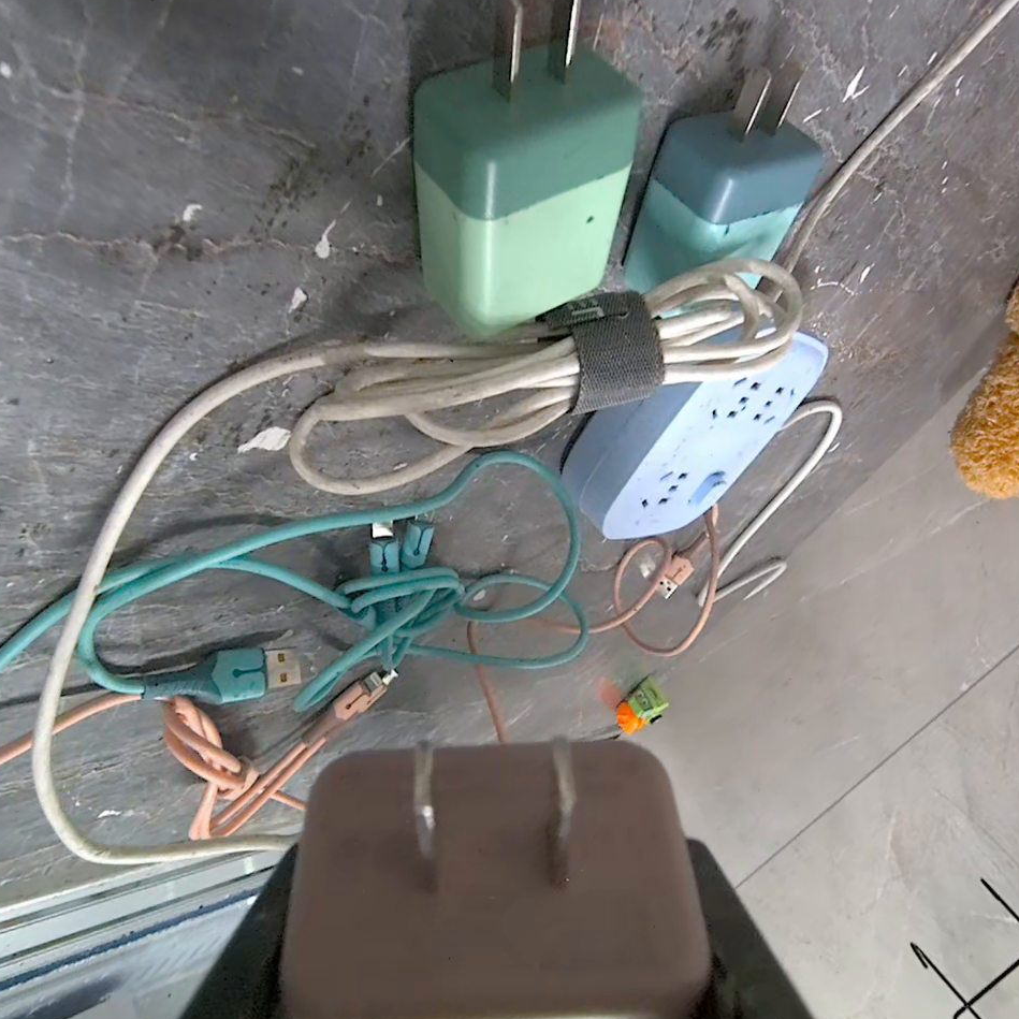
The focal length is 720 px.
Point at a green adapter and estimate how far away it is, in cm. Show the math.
Pixel: (525, 126)
Endpoints: (415, 167), (634, 152)
Apparent span = √((634 − 415)² + (167 − 152)²) = 220 px
Real span ≈ 4.4 cm
Depth = focal length × real span ÷ apparent span = 720 × 4.4 ÷ 220 = 14.4 cm
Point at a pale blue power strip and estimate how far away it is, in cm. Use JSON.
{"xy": [661, 452], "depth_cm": 25.3}
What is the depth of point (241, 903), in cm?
40.3
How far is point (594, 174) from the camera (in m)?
0.145
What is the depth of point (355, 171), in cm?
14.5
